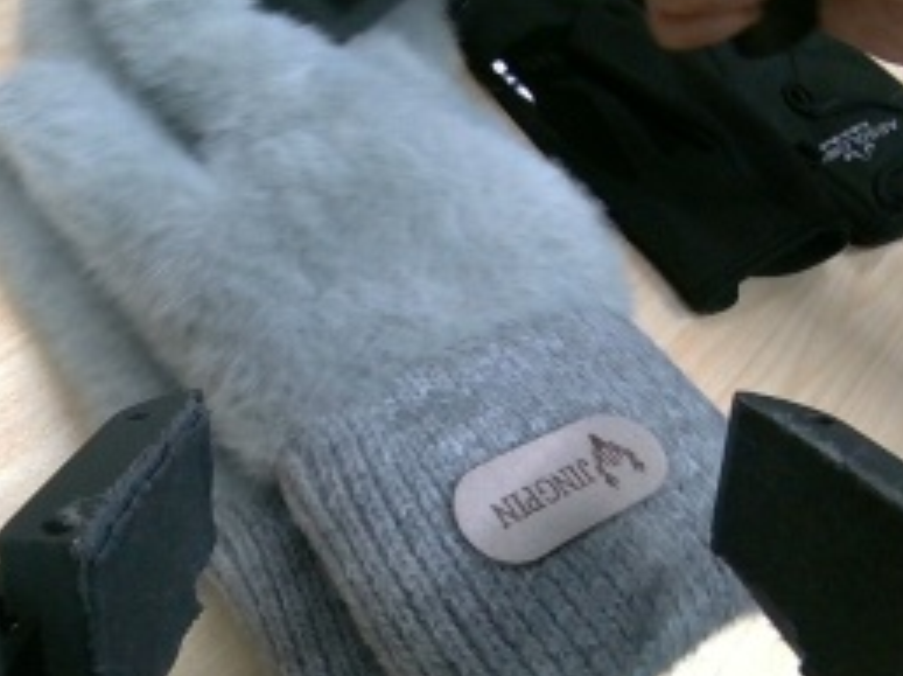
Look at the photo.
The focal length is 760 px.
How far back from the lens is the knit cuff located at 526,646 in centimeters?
About 11.6 centimeters
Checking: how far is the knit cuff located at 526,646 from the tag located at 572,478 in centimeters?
About 2.9 centimeters
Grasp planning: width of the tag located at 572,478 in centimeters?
About 1.7 centimeters
